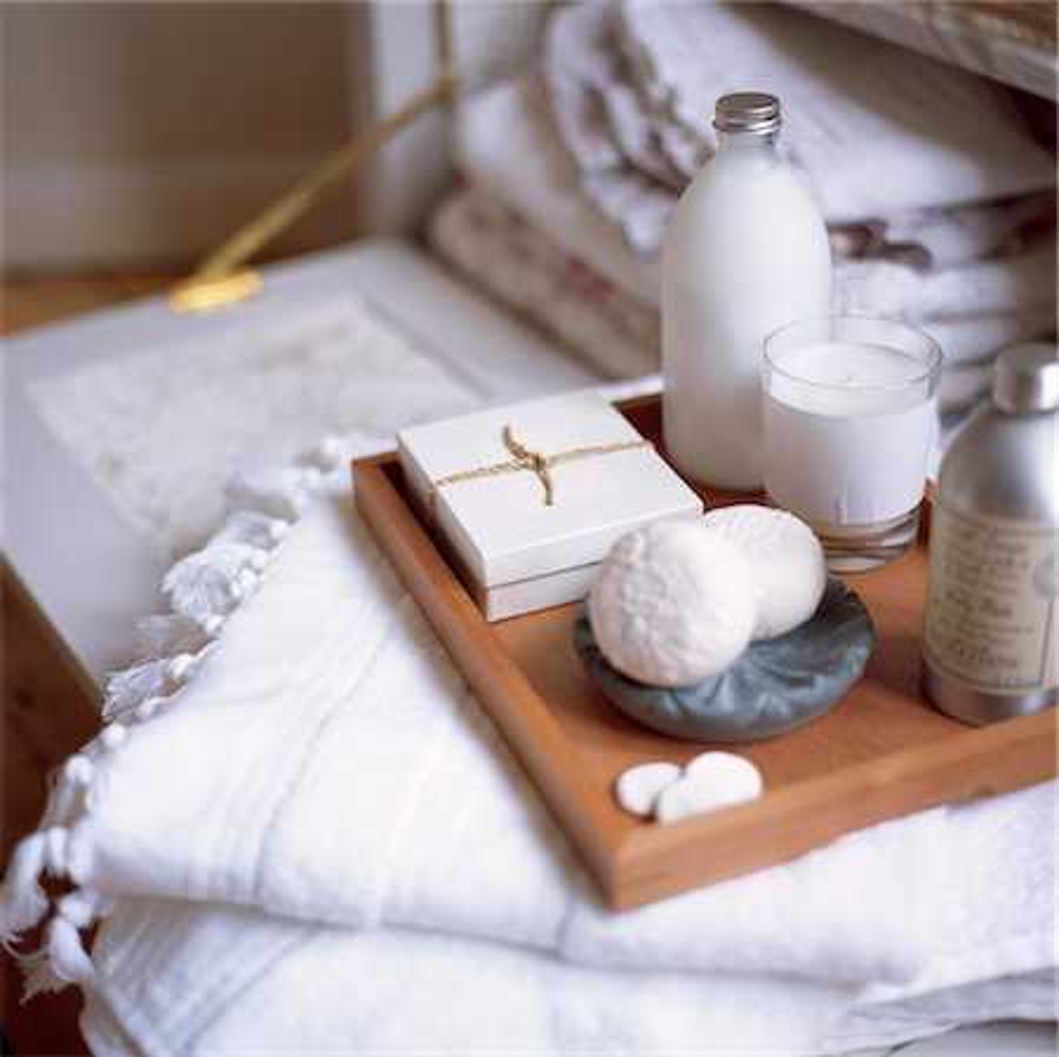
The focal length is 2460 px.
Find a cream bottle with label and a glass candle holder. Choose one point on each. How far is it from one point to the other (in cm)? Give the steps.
Cream bottle with label: pixel (733, 290), depth ≈ 111.4 cm
Glass candle holder: pixel (850, 431), depth ≈ 106.7 cm
Offset across the image ≈ 8.1 cm
Depth offset = 111.4 − 106.7 = 4.7 cm
Total distance = √(offset across the image² + depth offset²) = √(8.1² + 4.7²) = 9.4 cm
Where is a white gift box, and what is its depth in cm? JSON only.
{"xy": [516, 490], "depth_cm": 109.0}
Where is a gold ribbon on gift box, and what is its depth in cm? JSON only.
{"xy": [525, 464], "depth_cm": 110.8}
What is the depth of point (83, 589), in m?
1.310
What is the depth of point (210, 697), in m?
1.029
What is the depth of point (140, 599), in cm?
129.7
